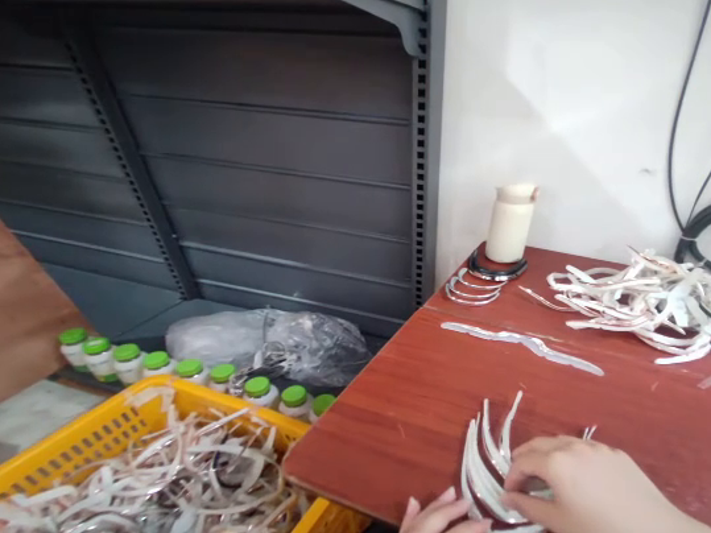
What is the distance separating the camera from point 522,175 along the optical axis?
66.8 cm

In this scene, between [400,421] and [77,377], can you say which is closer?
[400,421]

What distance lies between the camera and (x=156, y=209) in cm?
114.7

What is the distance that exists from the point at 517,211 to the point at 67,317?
1.02 meters

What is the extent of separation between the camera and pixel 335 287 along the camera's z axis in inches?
42.84

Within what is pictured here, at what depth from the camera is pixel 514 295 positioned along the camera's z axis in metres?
0.60

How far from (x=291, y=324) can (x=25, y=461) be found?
48.3 cm

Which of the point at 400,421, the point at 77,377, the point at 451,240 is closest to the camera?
the point at 400,421

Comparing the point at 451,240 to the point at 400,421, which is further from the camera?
the point at 451,240

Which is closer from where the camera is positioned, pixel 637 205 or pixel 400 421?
pixel 400 421

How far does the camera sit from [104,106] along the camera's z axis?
0.97 m

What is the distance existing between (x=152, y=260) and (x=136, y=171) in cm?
34.5

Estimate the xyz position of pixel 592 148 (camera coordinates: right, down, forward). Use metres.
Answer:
(0.373, -0.248, 0.576)

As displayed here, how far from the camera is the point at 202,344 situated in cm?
104.4

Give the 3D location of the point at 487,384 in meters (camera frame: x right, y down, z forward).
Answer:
(0.149, 0.175, 0.458)

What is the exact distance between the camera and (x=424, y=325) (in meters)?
0.56

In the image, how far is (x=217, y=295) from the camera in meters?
1.33

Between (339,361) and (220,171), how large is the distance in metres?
0.62

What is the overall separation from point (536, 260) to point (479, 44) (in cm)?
47.1

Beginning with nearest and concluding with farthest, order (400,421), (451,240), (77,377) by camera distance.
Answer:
(400,421) → (451,240) → (77,377)

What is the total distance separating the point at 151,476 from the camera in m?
0.74

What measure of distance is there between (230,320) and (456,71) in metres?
0.88

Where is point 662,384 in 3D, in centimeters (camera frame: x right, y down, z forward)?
(34.6, 18.4, 42.0)
